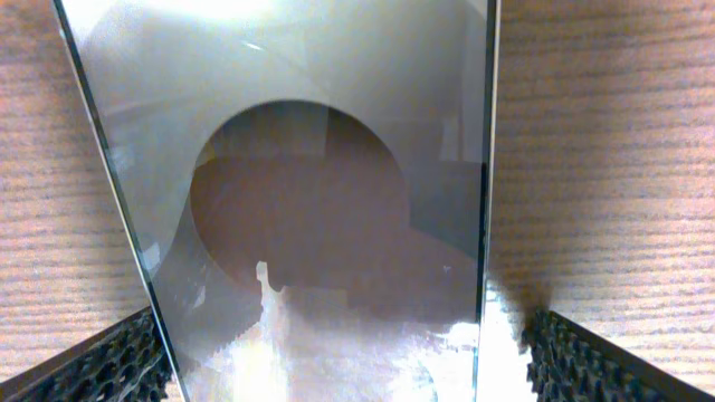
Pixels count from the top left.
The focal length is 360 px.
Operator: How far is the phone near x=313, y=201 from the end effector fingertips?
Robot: The phone near x=313, y=201 is 1.5 in away.
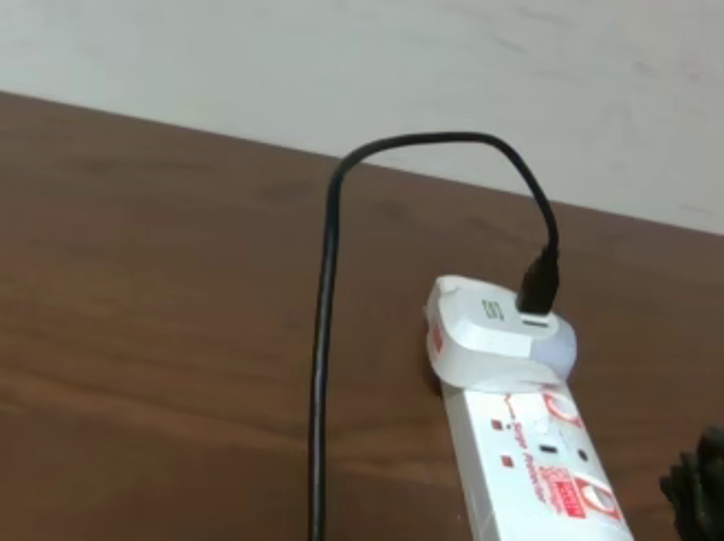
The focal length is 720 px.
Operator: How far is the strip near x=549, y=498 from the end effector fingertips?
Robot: The strip near x=549, y=498 is 9.4 in away.
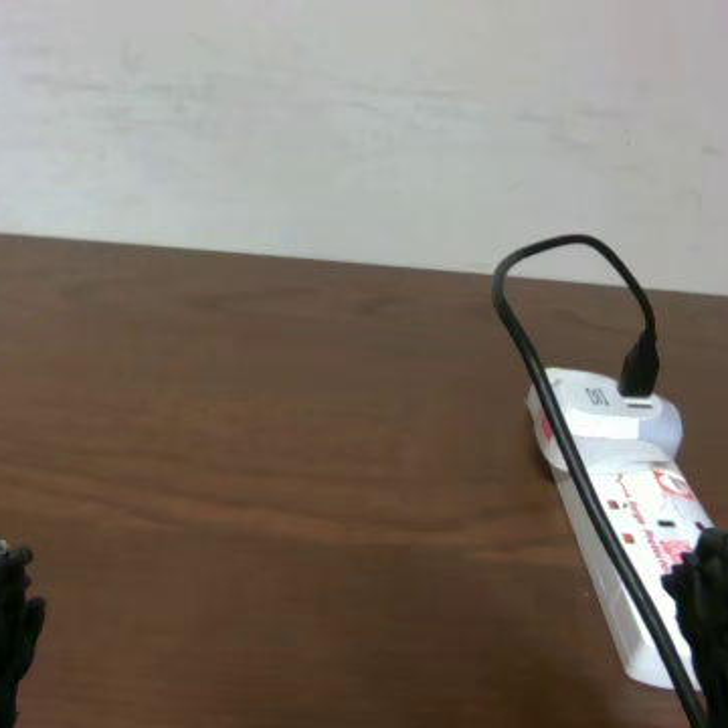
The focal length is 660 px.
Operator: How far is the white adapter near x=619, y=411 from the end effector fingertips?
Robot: The white adapter near x=619, y=411 is 12.3 in away.
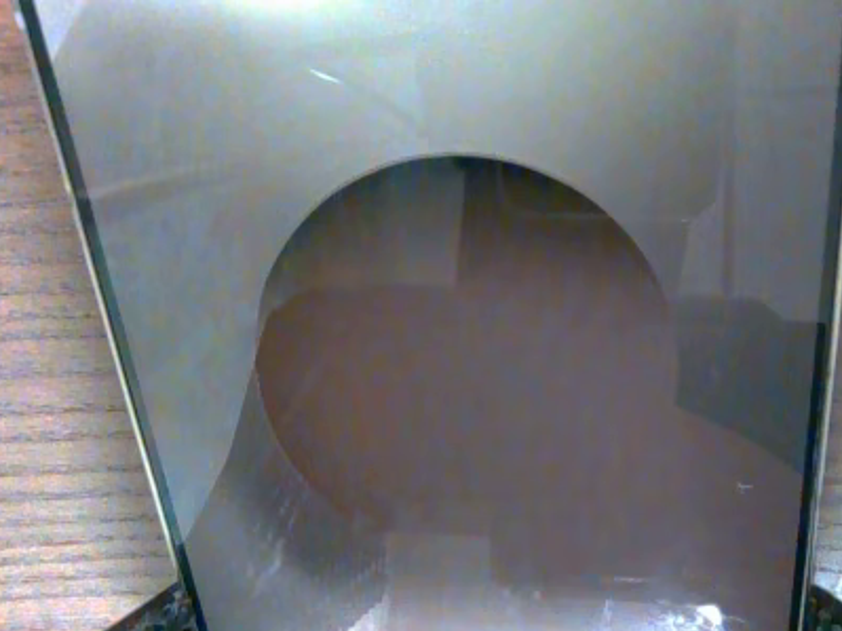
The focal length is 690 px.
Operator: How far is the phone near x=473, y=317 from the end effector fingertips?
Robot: The phone near x=473, y=317 is 1.7 in away.
